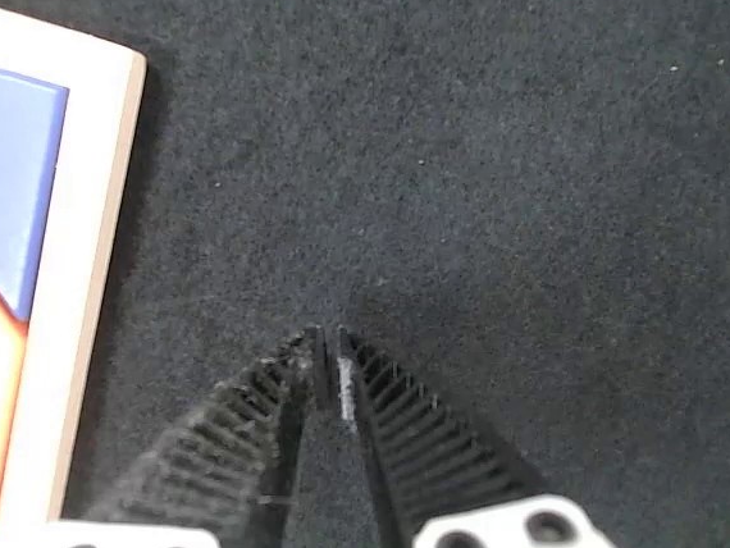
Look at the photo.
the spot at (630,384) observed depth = 140 millimetres
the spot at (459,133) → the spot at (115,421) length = 102 millimetres
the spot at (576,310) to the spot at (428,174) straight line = 47 millimetres
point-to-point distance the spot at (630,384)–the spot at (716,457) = 31 millimetres
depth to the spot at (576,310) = 135 millimetres
